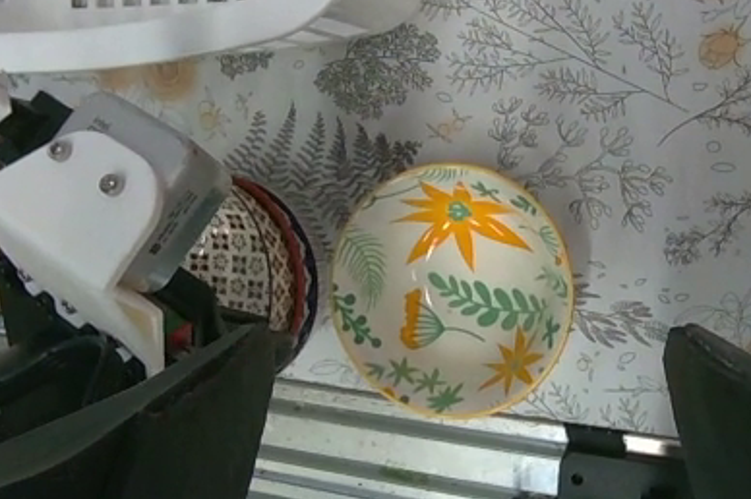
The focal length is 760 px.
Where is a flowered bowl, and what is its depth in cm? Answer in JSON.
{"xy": [450, 269], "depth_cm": 41.0}
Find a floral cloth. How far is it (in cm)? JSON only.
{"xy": [664, 31], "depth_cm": 38.0}
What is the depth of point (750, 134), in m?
0.372
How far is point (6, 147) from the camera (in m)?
0.201
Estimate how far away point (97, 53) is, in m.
0.298
